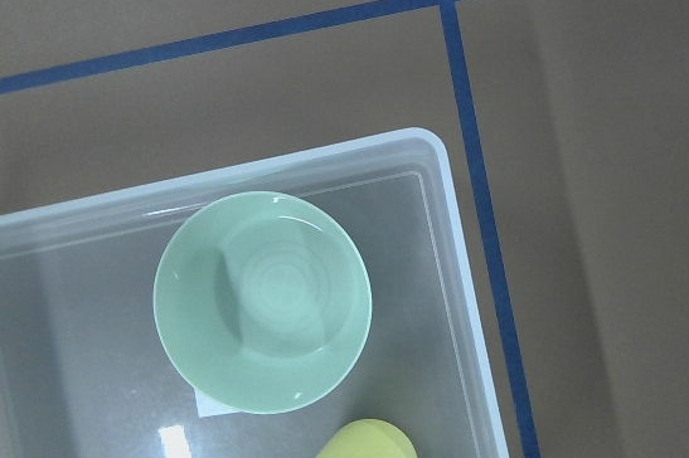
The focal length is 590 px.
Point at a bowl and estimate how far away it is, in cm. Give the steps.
Position in the image: (265, 296)
Endpoints: (262, 191), (262, 413)
Span in pixels = 413 - 191 = 222 px
True span ≈ 12.4 cm
Depth = focal length · true span / span in pixels = 590 · 12.4 / 222 = 33.0 cm
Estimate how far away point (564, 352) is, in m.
0.350
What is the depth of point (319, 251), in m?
0.356
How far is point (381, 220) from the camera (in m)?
0.356
